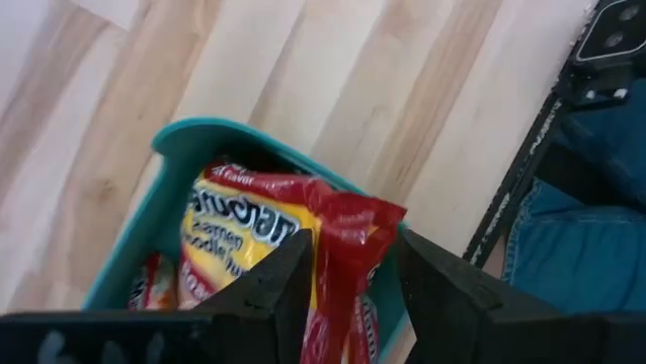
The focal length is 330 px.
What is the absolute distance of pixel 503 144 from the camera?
26.4cm

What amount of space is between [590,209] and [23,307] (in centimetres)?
70.5

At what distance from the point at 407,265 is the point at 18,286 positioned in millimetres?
273

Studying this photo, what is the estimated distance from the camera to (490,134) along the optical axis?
26.1cm

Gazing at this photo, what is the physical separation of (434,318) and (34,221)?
263 millimetres

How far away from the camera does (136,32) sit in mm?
209

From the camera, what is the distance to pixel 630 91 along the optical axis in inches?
8.06

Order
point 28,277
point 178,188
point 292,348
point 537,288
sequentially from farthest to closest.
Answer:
1. point 537,288
2. point 28,277
3. point 178,188
4. point 292,348

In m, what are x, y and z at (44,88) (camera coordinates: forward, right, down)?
(0.207, -0.176, -0.059)

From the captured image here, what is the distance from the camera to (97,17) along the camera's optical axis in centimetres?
20.4

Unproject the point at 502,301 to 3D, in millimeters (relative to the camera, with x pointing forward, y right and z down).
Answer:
(60, 34, 22)

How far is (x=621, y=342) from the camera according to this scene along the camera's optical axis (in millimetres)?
35

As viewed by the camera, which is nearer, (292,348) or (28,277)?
(292,348)

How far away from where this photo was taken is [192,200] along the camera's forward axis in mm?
167

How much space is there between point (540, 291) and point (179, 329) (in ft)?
1.87

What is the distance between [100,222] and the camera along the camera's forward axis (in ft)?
0.74

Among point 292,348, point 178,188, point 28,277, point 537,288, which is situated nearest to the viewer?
point 292,348

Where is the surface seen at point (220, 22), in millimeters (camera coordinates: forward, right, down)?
(215, -67, -104)

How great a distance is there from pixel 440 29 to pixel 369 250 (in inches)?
7.77

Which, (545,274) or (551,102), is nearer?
(551,102)

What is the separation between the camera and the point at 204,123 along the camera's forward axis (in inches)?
5.78

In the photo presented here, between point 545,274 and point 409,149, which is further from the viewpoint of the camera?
point 545,274

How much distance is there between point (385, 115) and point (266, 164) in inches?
3.99
